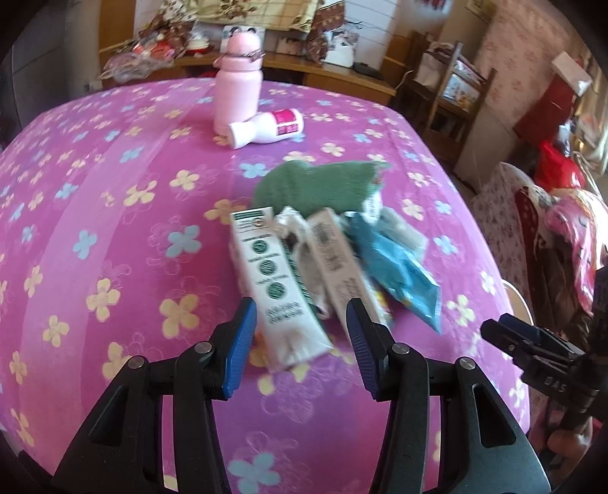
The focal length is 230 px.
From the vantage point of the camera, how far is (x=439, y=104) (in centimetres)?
99.3

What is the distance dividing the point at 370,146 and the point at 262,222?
0.327 metres

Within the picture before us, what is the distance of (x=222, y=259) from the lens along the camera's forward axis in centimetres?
20.3

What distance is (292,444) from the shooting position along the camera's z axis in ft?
0.414

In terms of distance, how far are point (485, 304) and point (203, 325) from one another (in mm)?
335

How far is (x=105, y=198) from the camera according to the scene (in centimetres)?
21.1

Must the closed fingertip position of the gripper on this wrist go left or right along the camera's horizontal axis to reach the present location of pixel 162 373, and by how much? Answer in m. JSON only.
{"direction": "left", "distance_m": 0.050}

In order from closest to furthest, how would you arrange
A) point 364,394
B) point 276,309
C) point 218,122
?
point 276,309, point 364,394, point 218,122

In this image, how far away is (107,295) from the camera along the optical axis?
154mm

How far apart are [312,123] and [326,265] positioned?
0.347 meters

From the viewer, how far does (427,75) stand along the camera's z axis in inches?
39.16

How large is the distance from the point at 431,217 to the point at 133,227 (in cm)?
38.7

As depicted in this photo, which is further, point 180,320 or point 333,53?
point 333,53

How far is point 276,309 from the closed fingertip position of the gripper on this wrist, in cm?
1.5

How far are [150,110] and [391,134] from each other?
54.0 cm

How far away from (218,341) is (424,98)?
4.939ft

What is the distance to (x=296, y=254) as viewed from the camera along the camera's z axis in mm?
167

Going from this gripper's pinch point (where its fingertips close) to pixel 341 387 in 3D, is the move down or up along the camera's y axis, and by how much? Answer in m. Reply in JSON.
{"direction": "down", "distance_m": 0.075}

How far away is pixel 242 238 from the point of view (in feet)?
0.522

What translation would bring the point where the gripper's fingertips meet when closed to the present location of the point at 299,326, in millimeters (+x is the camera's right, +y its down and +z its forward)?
(-1, 11, 1)

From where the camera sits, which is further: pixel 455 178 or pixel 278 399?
pixel 455 178

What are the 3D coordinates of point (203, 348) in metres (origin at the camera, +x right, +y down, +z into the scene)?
(-0.036, 0.037, 0.076)

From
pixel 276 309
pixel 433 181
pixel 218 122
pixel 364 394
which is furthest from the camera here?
pixel 433 181

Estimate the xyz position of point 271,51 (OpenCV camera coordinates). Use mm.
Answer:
(-193, -1262, 1094)

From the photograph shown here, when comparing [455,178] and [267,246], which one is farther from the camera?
[455,178]

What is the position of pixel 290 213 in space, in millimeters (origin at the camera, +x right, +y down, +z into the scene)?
(-7, -25, 165)

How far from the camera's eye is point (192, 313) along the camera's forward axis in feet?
0.555
